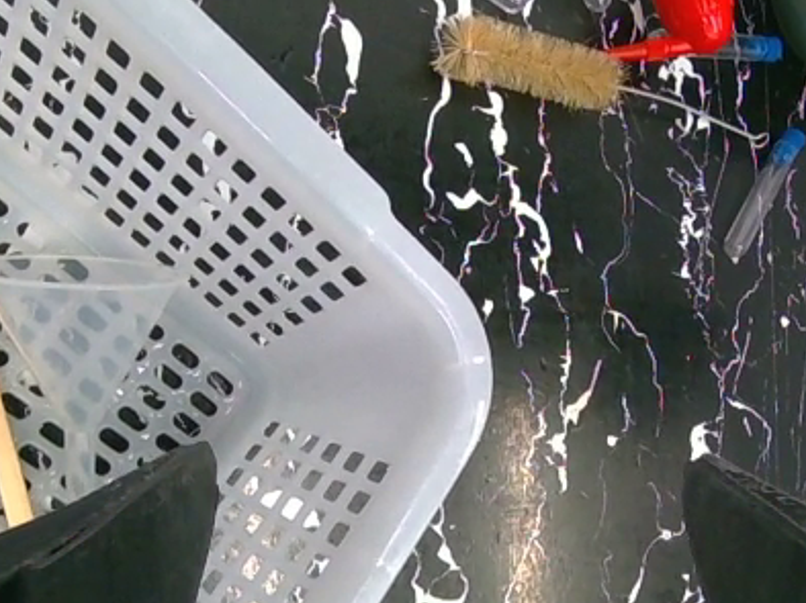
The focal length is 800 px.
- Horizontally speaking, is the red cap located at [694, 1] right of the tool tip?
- yes
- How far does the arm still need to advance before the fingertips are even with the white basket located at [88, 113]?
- 12 centimetres
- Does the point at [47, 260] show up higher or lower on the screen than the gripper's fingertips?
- higher
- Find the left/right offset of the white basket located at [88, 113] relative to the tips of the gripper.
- left by 11 centimetres
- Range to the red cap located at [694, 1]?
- 37 centimetres
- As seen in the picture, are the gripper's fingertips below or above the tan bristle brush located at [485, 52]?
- below
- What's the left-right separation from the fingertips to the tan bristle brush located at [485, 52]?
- right by 1 centimetre
